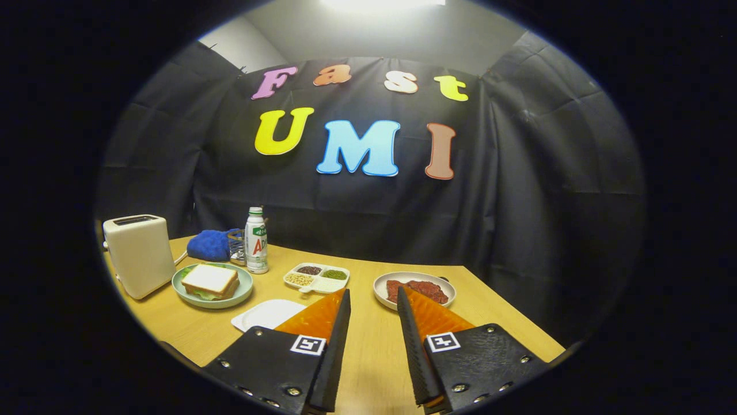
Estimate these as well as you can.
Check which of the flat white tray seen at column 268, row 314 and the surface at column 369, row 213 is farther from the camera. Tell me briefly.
Looks like the surface at column 369, row 213.
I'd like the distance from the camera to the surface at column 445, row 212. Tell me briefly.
83.9 centimeters, roughly.
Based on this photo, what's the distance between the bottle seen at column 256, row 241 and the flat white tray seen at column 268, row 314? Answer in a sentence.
The distance is about 24.6 centimeters.
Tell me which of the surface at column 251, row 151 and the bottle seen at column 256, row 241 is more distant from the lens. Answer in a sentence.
The farther one is the surface at column 251, row 151.
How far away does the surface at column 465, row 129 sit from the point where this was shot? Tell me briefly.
Around 80.8 centimeters.
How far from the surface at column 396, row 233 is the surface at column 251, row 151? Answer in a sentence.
The distance is about 88.5 centimeters.
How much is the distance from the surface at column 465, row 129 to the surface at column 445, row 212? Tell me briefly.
About 52.1 centimeters, straight-line.
